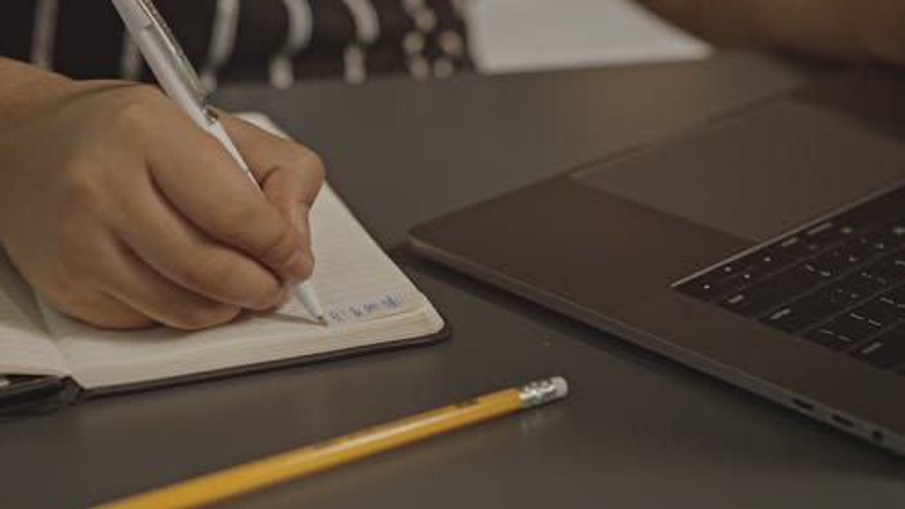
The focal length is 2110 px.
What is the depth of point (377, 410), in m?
0.614
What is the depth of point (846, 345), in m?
0.617
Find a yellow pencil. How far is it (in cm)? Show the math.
Location: (342, 450)
Edge pixels: (96, 508), (567, 384)
Size in the image = sqrt((567 - 96)^2 + (508 - 384)^2) = 487 px
Actual size ≈ 13.5 cm
Depth = focal length * actual size / size in the image = 2110 * 13.5 / 487 = 58.5 cm
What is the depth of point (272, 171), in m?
0.648
